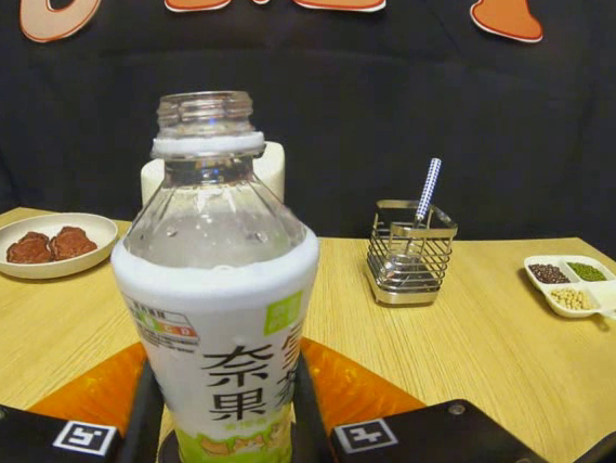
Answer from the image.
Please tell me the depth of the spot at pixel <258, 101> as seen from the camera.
45.1 cm
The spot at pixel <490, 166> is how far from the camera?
47.8 cm
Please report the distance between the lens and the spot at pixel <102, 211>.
55.0 cm
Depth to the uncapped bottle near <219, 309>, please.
7.7 cm
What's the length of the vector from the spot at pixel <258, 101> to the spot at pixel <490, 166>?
36.1 cm
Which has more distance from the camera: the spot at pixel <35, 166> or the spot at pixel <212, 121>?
the spot at pixel <35, 166>
